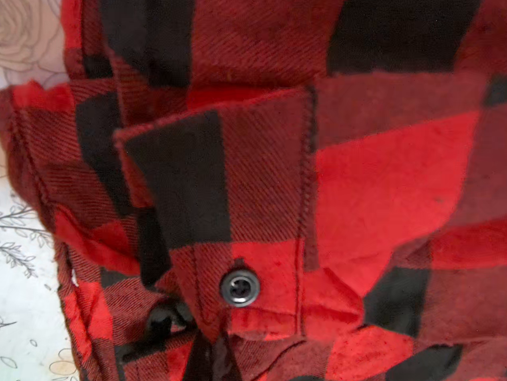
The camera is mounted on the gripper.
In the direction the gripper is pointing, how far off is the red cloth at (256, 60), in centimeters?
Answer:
Still 1.3 cm.
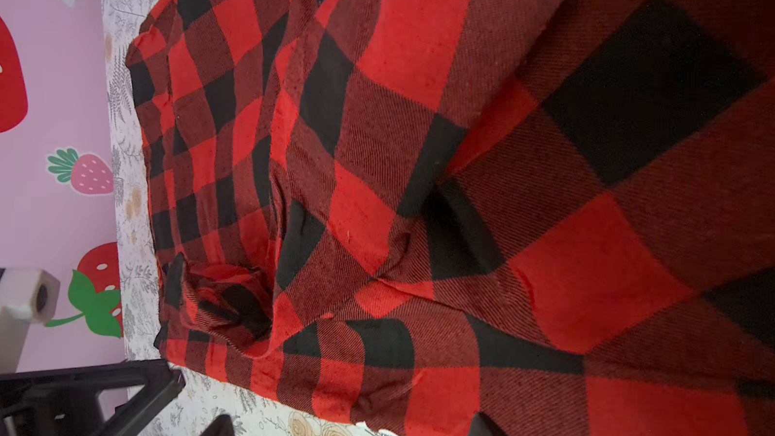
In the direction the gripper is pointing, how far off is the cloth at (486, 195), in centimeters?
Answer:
Still 5.9 cm.
